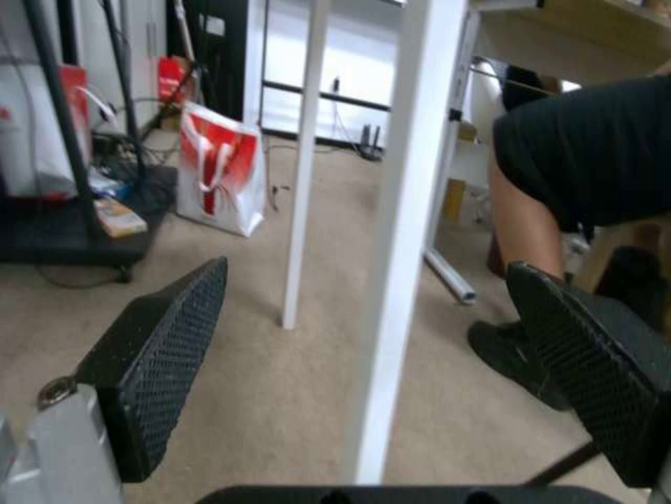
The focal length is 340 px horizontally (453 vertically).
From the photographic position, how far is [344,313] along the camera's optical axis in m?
0.986

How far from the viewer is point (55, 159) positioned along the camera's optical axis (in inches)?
36.25

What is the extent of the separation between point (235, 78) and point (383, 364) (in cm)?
265.1

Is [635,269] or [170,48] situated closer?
[635,269]

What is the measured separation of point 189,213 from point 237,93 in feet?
5.162

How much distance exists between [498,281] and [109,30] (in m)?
1.634

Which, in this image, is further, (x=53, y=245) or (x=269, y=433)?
(x=53, y=245)

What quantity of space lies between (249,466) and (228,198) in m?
0.818

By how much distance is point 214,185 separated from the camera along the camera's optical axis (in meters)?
1.212

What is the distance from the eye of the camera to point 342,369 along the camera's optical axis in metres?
0.793

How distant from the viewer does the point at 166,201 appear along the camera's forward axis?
1.205 meters

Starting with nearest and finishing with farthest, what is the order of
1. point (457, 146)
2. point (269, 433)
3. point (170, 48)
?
point (269, 433), point (457, 146), point (170, 48)

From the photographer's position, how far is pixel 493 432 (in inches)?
28.01

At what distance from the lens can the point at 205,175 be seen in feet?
3.960

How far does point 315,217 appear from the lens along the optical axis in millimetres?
1567

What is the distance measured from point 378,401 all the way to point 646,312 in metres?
0.923

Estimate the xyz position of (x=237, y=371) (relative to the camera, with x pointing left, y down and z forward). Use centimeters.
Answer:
(21.5, 18.9, 73.3)

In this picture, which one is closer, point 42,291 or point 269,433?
point 269,433

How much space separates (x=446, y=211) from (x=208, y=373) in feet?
5.190

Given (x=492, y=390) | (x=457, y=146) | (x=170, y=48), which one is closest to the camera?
(x=492, y=390)

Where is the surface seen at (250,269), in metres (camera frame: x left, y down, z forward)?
(0.280, 0.037, 1.092)

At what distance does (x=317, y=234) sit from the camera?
140.6 centimetres

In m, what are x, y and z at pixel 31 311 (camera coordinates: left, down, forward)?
(0.699, 0.096, 0.766)
